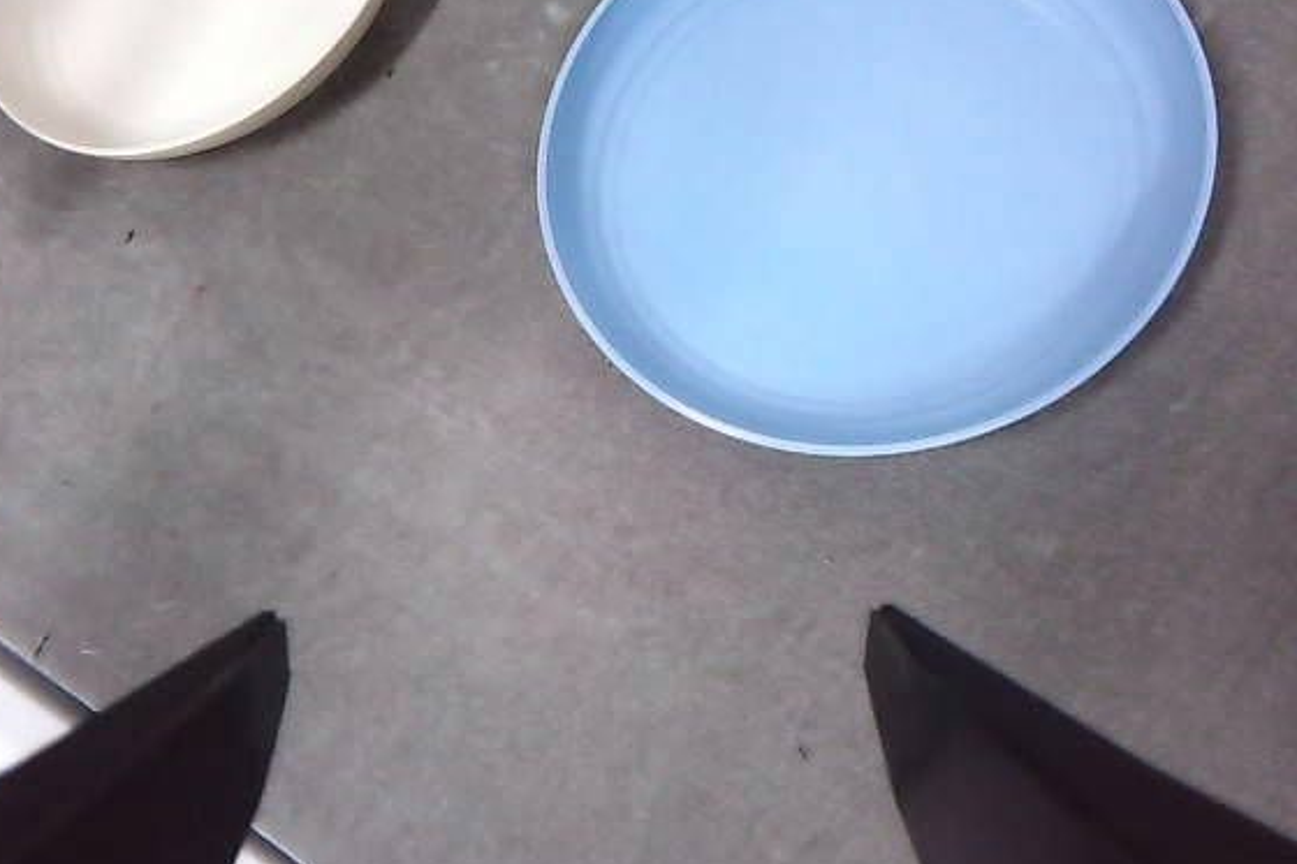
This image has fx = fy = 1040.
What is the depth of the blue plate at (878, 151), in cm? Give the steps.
Real span ~ 19.8 cm
Edge pixels: (540, 157), (1214, 157)
Span in pixels = 1214 - 540 = 674 px
Distance from the camera = focal length * real span / span in pixels = 1040 * 19.8 / 674 = 30.6 cm
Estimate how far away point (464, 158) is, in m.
0.384
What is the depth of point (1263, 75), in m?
0.319
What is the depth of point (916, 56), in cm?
34.4
